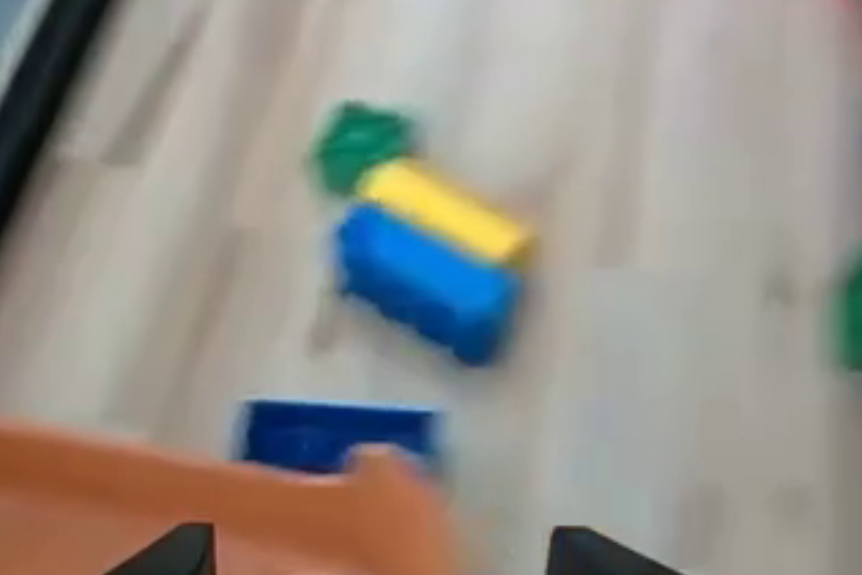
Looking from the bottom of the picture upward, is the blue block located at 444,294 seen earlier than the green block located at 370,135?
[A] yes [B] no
A
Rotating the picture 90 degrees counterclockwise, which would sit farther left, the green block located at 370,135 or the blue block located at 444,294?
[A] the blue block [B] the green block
B
